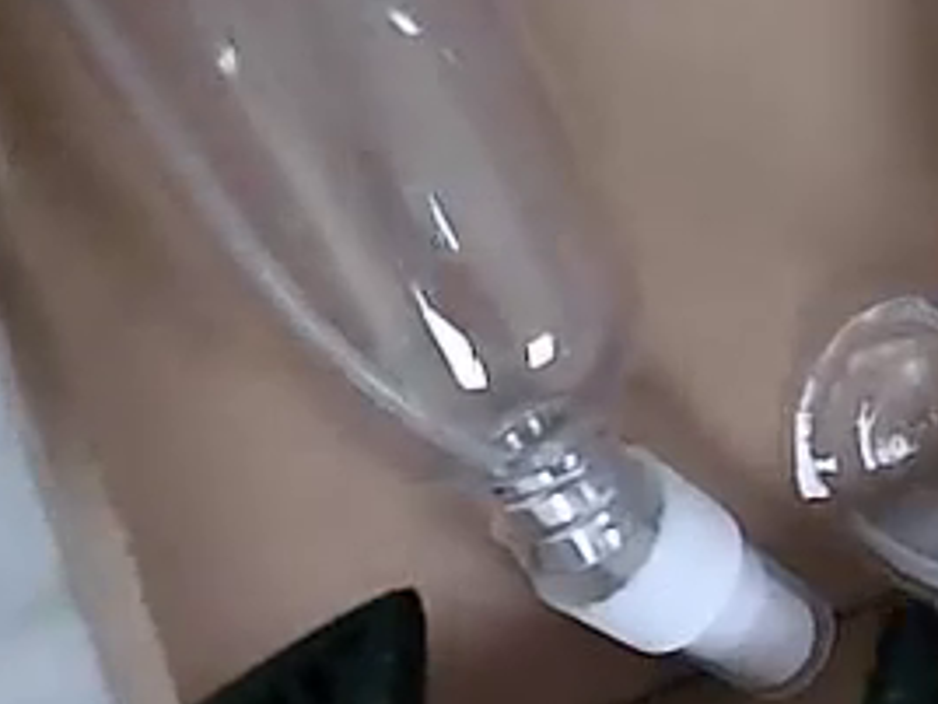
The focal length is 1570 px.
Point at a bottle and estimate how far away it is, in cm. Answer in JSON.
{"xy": [330, 85], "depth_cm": 20.2}
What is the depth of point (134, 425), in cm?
20.5
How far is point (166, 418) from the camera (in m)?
0.21
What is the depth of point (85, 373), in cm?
20.1
